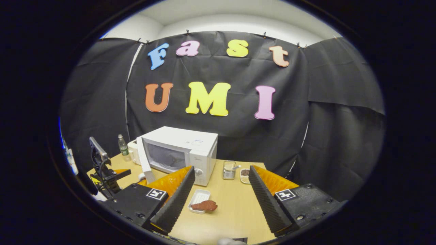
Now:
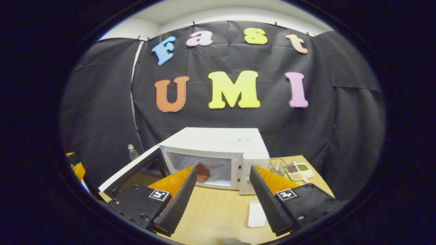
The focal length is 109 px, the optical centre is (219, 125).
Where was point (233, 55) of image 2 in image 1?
[213, 67]
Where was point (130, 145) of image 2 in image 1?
[120, 135]
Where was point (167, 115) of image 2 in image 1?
[152, 114]
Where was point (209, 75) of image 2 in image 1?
[190, 84]
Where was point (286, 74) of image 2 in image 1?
[257, 87]
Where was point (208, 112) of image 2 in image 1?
[184, 116]
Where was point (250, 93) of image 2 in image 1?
[221, 103]
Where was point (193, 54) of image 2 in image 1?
[180, 63]
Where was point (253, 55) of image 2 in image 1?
[231, 68]
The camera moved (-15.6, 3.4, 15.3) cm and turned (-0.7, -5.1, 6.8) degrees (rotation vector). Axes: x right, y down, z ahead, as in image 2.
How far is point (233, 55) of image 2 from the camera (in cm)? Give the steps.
In image 1: (213, 67)
Lens distortion: too large to triangulate
Estimated depth ≈ 65.3 cm
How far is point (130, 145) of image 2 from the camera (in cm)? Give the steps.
In image 1: (120, 135)
Lens distortion: too large to triangulate
Estimated depth ≈ 40.9 cm
